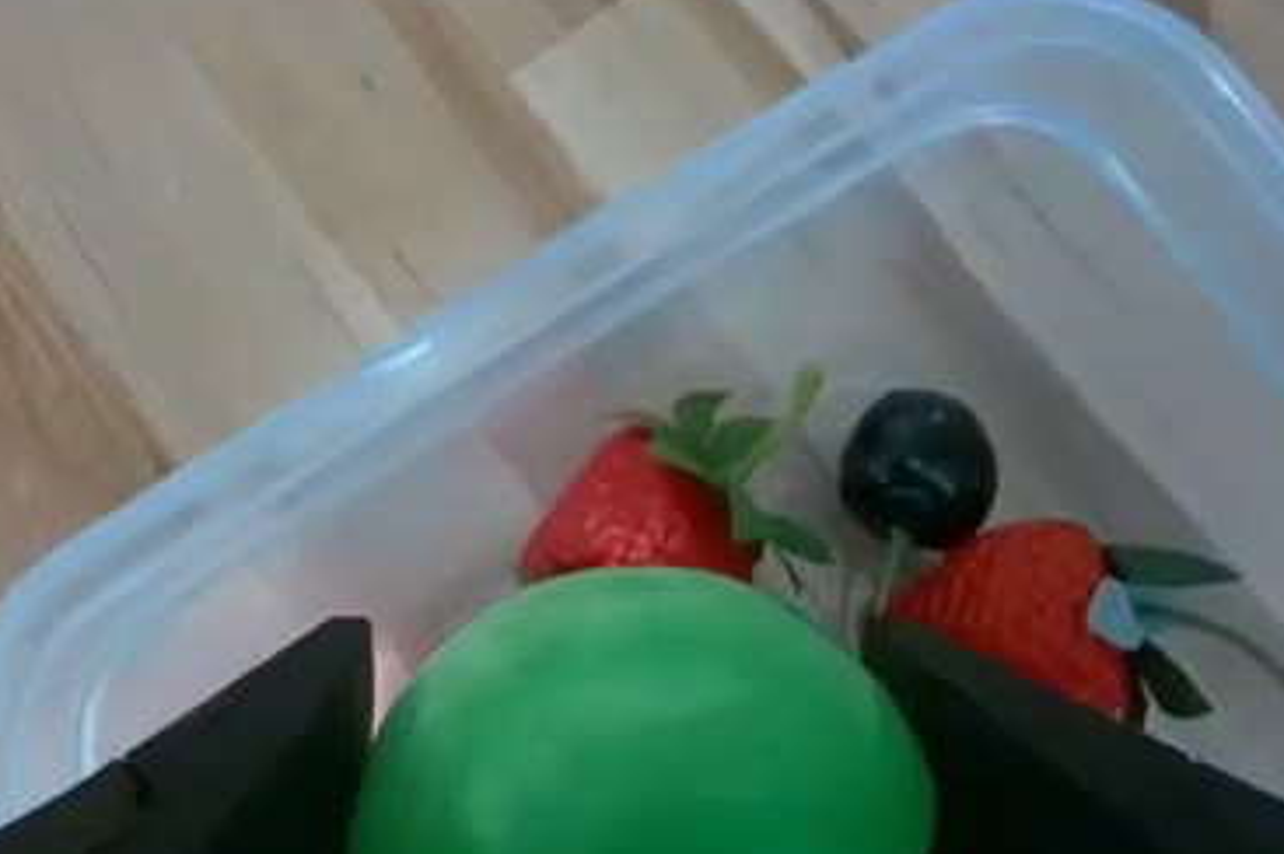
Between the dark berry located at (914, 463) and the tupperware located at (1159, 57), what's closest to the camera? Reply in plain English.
From the camera's viewpoint, the closer of the dark berry located at (914, 463) and the tupperware located at (1159, 57) is the dark berry.
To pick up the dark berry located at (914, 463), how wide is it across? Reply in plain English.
Measured across, the dark berry located at (914, 463) comes to 23 millimetres.
